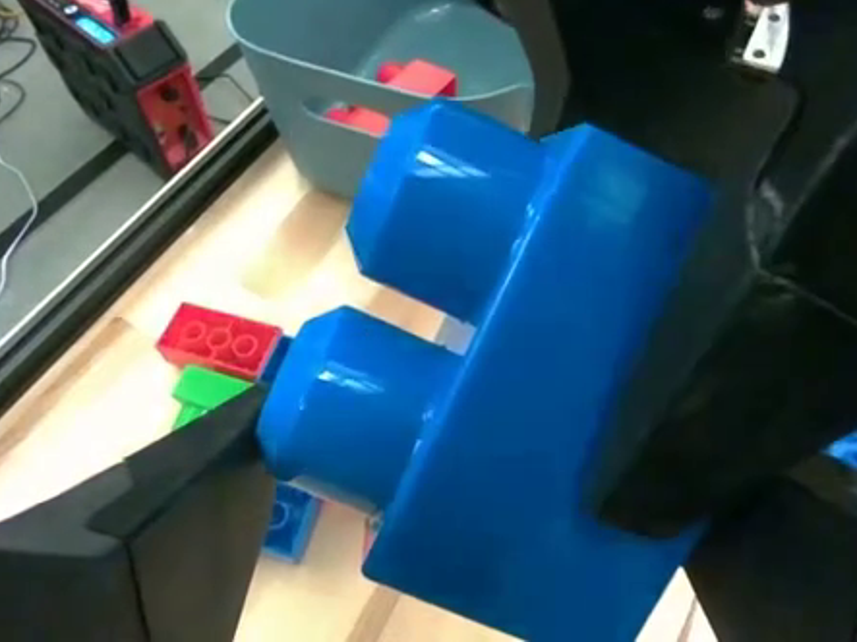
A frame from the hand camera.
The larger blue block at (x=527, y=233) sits 5 centimetres from the gripper's fingertips.
